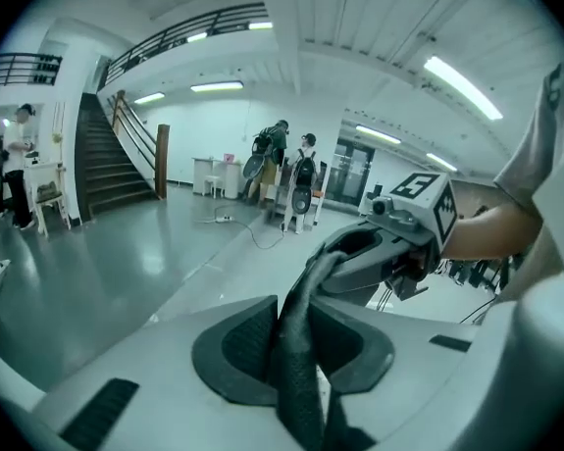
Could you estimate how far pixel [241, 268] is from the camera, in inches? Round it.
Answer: That's 59 in.
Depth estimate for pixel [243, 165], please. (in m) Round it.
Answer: That's 3.04 m.
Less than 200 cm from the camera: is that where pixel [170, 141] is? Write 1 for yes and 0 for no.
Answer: 0
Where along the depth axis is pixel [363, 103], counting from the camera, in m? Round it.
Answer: 2.38 m or so.
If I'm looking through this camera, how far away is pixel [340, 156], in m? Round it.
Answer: 4.88 m or so.
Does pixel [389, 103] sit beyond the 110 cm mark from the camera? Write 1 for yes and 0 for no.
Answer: 1
